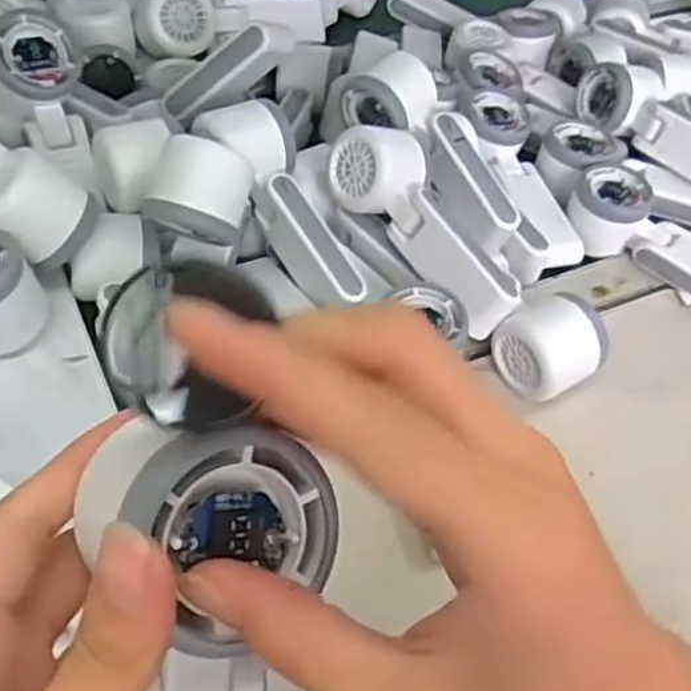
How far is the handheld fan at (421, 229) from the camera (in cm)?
54.1
